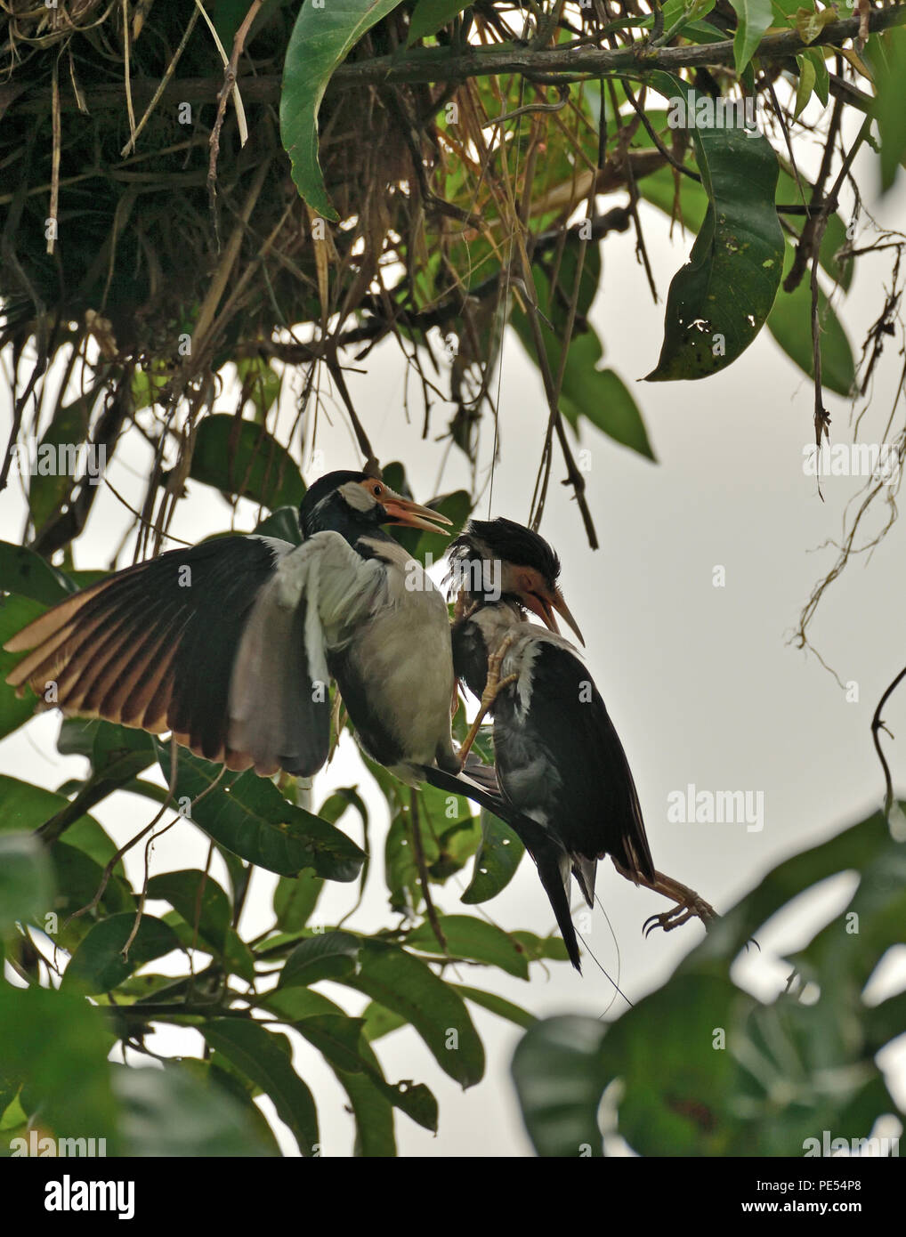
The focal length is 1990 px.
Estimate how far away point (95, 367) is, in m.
0.937
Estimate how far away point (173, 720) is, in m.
0.718
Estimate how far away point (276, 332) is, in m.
0.951
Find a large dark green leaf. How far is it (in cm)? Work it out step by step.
Location: (724, 250)
Opposite edges: (709, 374), (737, 129)
Apparent span = √((737 - 709)² + (374 - 129)²) = 247 px
True span ≈ 9.3 cm
Distance = focal length · true span / apparent span = 1990 · 9.3 / 247 = 74.9 cm
